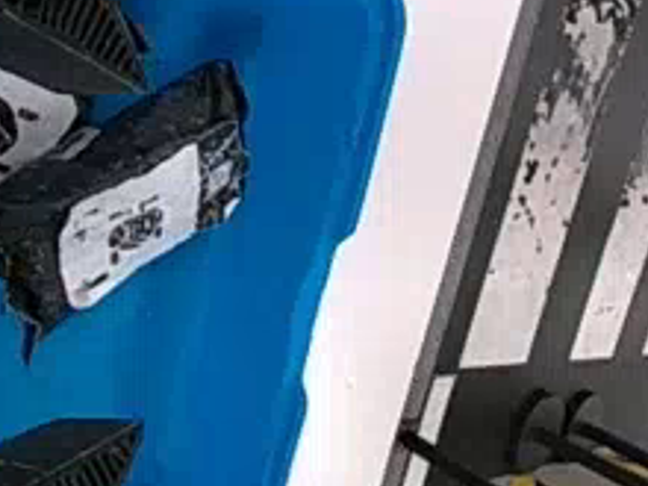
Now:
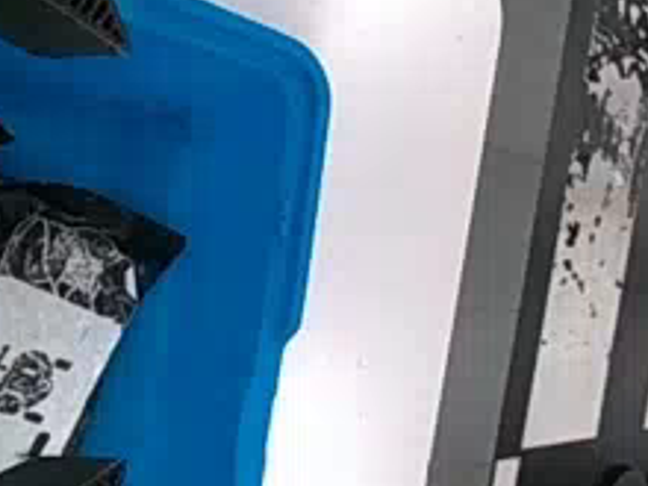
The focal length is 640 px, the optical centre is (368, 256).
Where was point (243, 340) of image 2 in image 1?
[303, 238]
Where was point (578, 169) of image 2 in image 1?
[544, 108]
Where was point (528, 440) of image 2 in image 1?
[465, 360]
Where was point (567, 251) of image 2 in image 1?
[523, 188]
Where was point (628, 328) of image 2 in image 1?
[568, 266]
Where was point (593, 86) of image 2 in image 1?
[569, 27]
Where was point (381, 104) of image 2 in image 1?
[420, 33]
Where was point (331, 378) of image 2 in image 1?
[348, 281]
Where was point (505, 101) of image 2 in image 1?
hidden
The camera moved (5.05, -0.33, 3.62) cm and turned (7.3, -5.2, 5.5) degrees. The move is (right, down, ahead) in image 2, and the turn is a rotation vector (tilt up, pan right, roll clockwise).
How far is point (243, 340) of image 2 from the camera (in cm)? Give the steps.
Same point in image 1: (303, 238)
Lens distortion: small
Corrected for the turn = (303, 238) rotated by (-7.3, 5.2, -5.5) degrees = (364, 323)
Parallax in x = 364 - 243 = 121 px
Pixels from centre = 364 - 368 = -4 px
Depth = (focal length * move right - pixels from centre * move ahead) / parallax = (640 * 5.05 - (-4) * 3.62) / 121 = (3232 - (-14.48)) / 121 = 3246.48 / 121 = 26.8 cm
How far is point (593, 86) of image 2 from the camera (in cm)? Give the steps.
Same point in image 1: (569, 27)
Lens distortion: small
Corrected for the turn = (569, 27) rotated by (-7.3, 5.2, -5.5) degrees = (606, 89)
Parallax in x = 606 - 593 = 13 px
Pixels from centre = 606 - 368 = 238 px
Depth = (focal length * move right - pixels from centre * move ahead) / parallax = (640 * 5.05 - 238 * 3.62) / 13 = (3232 - 861.56) / 13 = 2370.44 / 13 = 182.3 cm
